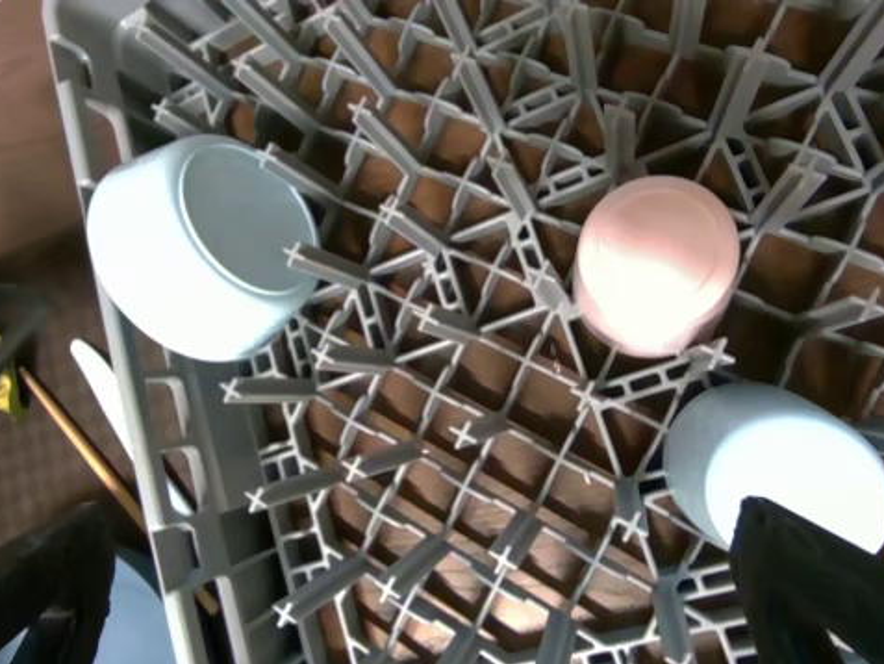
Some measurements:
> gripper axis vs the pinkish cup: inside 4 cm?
No.
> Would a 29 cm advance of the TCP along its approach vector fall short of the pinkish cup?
No.
